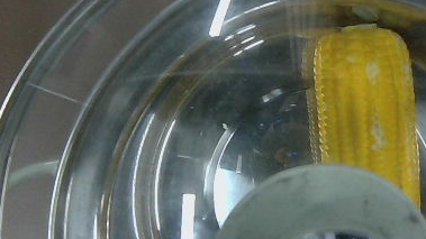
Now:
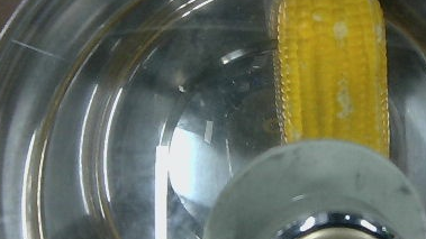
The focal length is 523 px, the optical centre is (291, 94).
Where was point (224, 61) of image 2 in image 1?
[264, 99]
